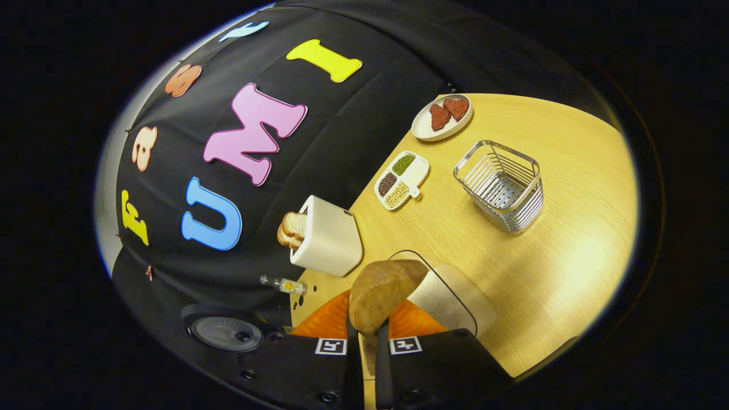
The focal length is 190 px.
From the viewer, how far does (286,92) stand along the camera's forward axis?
1.583 ft

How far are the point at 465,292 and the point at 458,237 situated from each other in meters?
0.11

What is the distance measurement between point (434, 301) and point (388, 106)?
0.72 m

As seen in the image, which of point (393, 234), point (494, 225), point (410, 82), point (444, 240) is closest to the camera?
point (494, 225)

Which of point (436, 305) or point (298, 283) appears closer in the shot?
point (436, 305)

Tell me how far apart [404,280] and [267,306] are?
3.346ft

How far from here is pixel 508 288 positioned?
16.4cm

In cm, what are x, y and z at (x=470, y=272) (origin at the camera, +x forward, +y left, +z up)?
(22.7, -15.8, -10.8)

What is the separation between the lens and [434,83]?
0.59 metres

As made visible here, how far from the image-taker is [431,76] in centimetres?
57.4

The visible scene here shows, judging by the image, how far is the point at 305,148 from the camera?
0.60 meters

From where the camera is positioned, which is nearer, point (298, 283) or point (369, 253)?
point (369, 253)

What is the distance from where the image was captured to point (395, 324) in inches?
3.20

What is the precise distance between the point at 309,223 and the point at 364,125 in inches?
18.11

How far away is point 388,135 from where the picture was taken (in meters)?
0.66

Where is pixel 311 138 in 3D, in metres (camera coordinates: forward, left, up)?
(0.591, 0.193, 0.286)

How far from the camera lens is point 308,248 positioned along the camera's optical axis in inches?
15.26

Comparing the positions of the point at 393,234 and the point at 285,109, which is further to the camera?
the point at 285,109

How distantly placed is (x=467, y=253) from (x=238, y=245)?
84.0cm

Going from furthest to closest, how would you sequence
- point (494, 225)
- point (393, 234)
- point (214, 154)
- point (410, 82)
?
point (410, 82)
point (214, 154)
point (393, 234)
point (494, 225)

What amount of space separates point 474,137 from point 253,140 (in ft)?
2.25

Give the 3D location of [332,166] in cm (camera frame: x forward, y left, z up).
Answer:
(65.7, 12.3, 18.0)

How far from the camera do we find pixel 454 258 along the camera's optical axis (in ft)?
0.86
